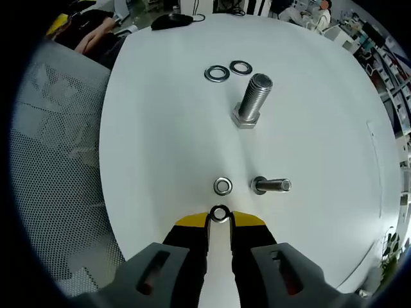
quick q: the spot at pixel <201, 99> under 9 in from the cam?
yes
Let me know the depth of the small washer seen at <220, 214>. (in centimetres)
~11.8 cm
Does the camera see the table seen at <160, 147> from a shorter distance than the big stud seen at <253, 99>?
no
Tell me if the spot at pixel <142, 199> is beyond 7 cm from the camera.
yes
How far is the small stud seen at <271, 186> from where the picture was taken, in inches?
~3.6 in
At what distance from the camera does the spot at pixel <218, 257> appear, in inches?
~4.4 in
